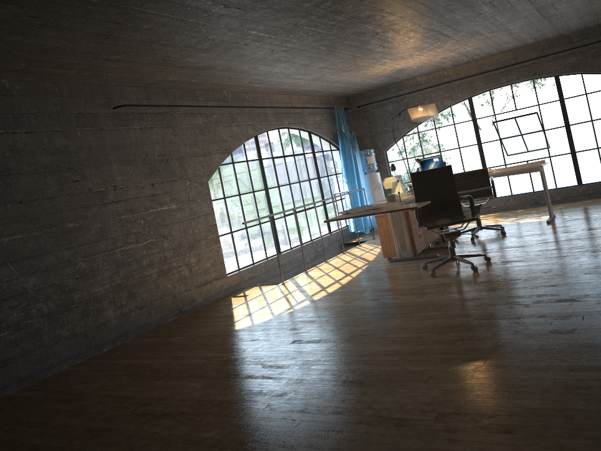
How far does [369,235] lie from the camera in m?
9.54

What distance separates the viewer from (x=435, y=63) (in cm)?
829

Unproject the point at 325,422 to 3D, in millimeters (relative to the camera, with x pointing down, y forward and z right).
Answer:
(947, 2777, 119)

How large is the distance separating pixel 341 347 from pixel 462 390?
1.15 m

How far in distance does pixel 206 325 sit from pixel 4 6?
3.26 m

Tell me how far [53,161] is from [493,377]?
401cm

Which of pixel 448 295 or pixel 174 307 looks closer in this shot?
pixel 448 295

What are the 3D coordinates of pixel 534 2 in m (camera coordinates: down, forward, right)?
(-2.35, 5.63, 2.48)

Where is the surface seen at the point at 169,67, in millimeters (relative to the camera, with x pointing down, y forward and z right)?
(-1547, 5253, -1286)

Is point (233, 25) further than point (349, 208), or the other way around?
point (349, 208)

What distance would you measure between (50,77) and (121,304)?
2210 millimetres

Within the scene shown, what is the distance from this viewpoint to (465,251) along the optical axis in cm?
632

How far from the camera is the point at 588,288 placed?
13.2 feet

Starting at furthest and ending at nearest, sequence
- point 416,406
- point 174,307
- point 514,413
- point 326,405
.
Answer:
point 174,307 > point 326,405 > point 416,406 > point 514,413

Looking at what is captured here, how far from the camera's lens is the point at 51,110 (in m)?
4.93

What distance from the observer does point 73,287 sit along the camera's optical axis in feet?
16.3

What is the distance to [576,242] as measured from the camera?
558 centimetres

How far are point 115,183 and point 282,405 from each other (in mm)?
3258

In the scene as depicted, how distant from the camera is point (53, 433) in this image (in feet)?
11.1

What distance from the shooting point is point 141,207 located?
225 inches

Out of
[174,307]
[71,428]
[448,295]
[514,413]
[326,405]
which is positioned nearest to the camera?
[514,413]

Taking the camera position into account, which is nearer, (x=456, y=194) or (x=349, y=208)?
(x=456, y=194)

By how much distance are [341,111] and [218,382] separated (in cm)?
677
